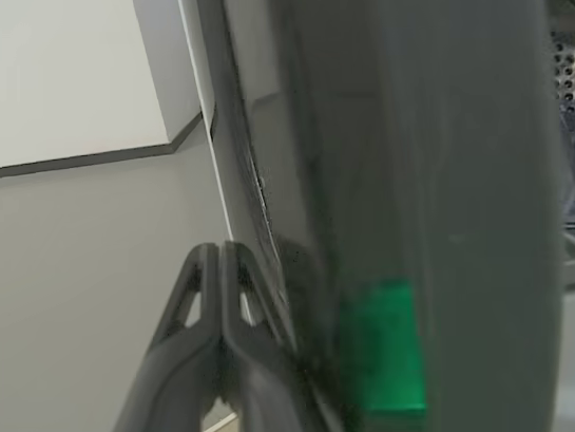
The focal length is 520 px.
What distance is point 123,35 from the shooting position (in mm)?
1388

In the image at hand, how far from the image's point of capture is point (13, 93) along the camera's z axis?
4.873 feet

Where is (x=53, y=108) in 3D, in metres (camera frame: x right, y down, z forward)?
(-0.715, -0.330, 1.503)

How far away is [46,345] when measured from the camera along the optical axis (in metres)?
0.809

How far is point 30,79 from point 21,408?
1102 mm

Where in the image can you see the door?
[425, 111]

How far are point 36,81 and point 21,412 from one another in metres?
1.100

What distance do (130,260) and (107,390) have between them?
360 millimetres

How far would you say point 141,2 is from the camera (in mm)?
1377

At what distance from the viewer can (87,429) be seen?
0.651 m

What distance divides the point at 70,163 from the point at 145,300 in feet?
2.883

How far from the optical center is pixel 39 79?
4.780ft

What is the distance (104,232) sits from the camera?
115.0 cm

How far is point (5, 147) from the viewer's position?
5.197ft

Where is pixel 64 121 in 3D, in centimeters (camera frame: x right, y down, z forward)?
(-68.3, -28.9, 152.1)
